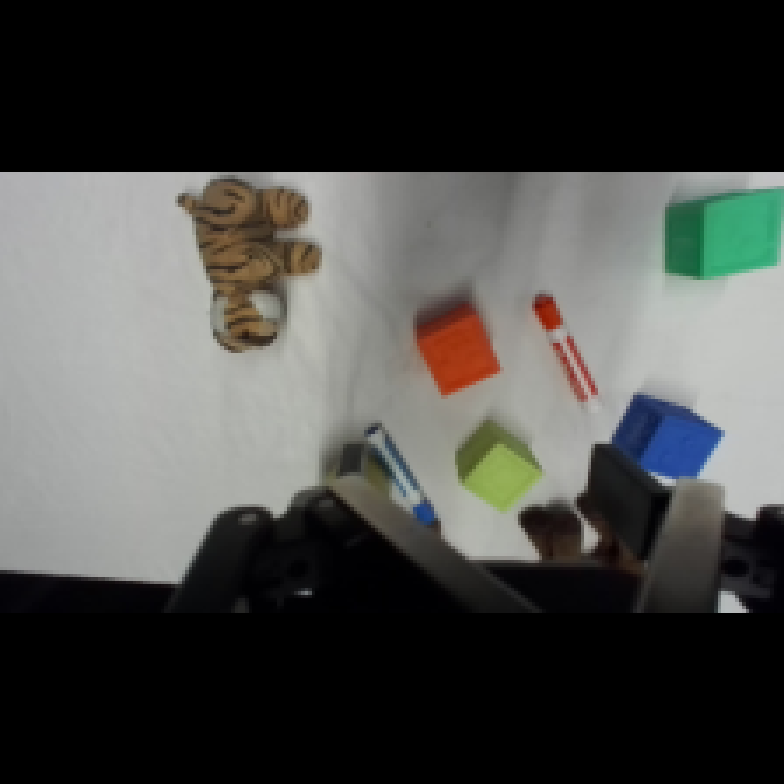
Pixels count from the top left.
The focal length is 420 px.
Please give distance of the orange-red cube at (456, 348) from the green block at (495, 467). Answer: 4.7 in
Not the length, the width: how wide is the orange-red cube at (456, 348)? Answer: 2.2 in
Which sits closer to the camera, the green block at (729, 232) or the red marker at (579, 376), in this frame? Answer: the green block
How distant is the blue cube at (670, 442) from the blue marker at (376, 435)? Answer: 10.5 in
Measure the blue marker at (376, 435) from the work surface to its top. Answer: 0.6 in
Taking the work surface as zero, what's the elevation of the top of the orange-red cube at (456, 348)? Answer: 1.9 in
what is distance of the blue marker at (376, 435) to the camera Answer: 16.9 in
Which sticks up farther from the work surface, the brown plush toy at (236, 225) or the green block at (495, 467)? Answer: the brown plush toy
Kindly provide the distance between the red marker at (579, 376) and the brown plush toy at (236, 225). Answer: 12.6 in
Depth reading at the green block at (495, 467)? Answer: 15.4 in
